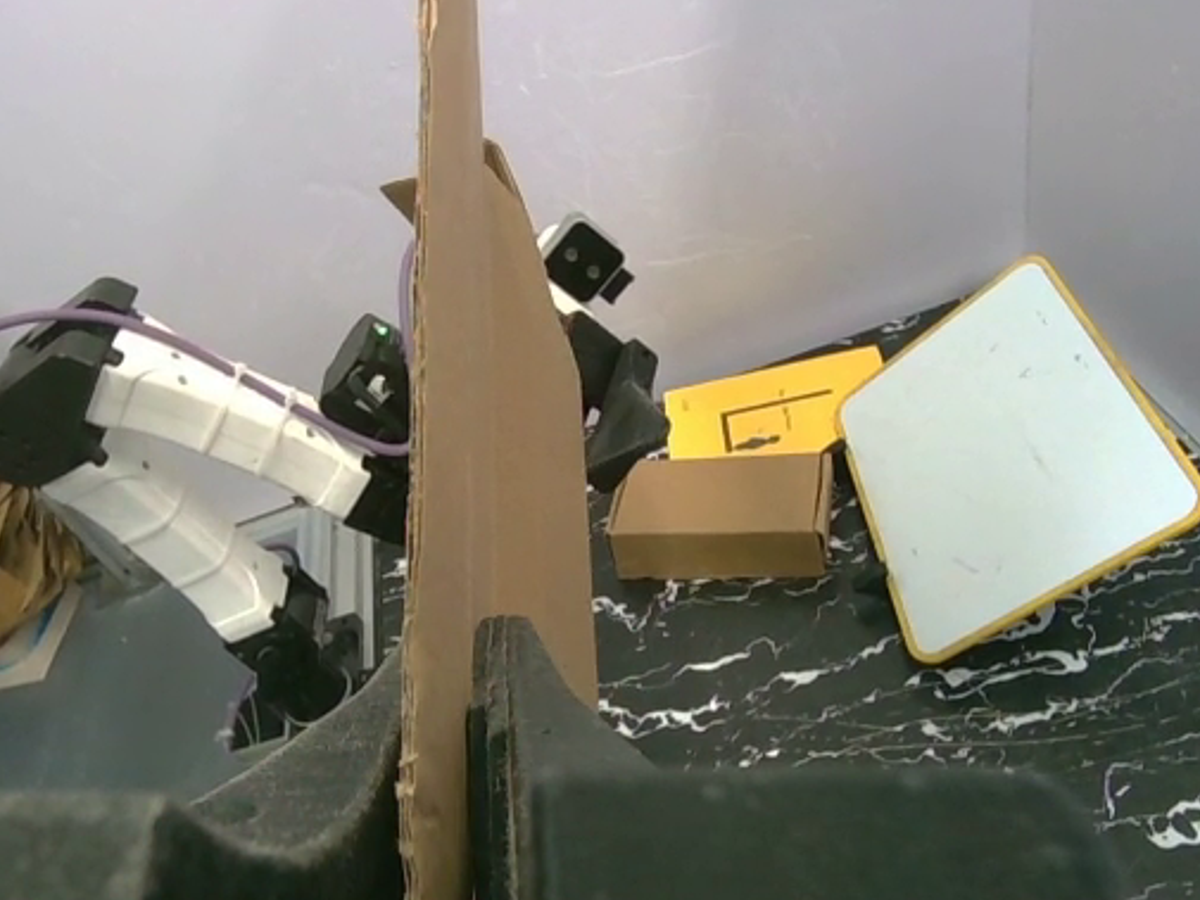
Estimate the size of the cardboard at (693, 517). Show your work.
Actual span ≈ 18.3 cm
Edge pixels: (608, 520), (827, 514)
Apparent span = √((827 − 608)² + (520 − 514)²) = 219 px
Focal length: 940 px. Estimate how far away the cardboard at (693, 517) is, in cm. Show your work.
Depth = focal length × actual span ÷ apparent span = 940 × 18.3 ÷ 219 = 78.5 cm
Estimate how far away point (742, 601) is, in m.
0.78
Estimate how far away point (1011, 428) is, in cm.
68.8
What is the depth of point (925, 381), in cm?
78.3
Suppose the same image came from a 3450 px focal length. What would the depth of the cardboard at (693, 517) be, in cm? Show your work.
Depth = focal length × actual span ÷ apparent span = 3450 × 18.3 ÷ 219 = 288.3 cm
